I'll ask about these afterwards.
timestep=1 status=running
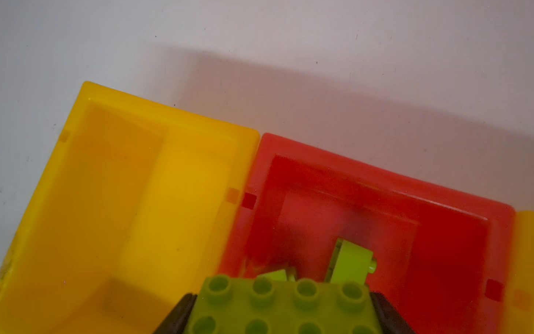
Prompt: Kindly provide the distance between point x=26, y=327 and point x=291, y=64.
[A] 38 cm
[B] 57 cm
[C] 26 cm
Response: [C] 26 cm

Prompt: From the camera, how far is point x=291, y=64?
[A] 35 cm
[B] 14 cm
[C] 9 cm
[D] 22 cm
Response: [D] 22 cm

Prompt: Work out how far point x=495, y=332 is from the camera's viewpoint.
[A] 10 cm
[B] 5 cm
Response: [A] 10 cm

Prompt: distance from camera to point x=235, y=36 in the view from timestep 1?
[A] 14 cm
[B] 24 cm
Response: [B] 24 cm

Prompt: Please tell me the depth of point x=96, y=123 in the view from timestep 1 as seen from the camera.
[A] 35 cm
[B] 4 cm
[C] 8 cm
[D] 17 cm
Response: [D] 17 cm

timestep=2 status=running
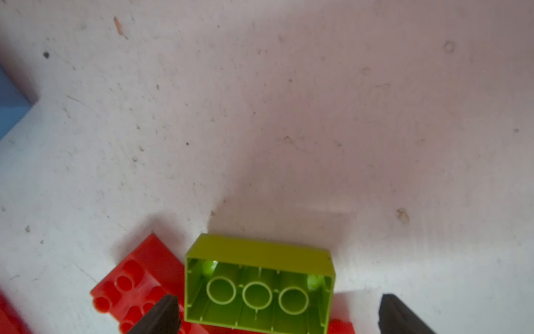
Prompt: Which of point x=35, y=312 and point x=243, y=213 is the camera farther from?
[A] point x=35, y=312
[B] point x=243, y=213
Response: [A] point x=35, y=312

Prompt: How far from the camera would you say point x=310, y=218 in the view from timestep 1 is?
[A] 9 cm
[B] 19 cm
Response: [B] 19 cm

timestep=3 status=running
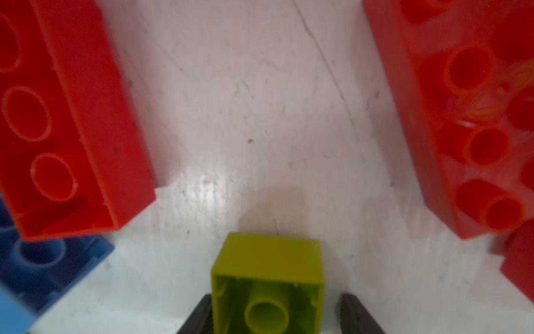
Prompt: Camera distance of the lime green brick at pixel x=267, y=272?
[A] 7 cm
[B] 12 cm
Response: [A] 7 cm

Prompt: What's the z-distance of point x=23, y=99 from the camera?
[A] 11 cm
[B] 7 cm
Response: [B] 7 cm

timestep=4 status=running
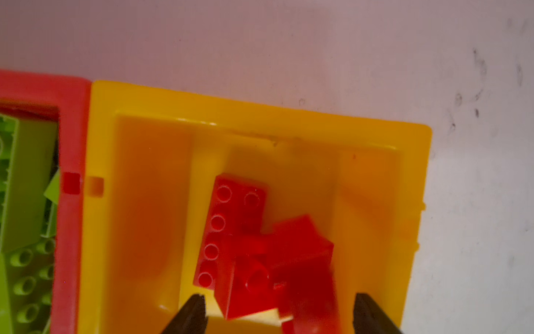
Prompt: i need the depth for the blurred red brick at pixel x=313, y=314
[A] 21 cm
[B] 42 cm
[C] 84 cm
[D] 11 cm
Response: [D] 11 cm

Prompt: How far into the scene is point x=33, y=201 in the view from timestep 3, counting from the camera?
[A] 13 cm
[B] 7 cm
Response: [B] 7 cm

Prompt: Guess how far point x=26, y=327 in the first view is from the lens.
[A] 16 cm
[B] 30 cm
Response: [A] 16 cm

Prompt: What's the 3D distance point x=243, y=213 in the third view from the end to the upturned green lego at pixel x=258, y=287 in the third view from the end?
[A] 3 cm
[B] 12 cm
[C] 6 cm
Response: [A] 3 cm

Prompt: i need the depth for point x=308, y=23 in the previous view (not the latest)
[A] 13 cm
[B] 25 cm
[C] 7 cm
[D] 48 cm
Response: [C] 7 cm

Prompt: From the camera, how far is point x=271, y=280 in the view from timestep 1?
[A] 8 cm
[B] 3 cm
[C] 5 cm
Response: [A] 8 cm

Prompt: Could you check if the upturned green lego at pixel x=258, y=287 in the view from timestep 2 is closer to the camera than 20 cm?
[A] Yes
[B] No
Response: [A] Yes

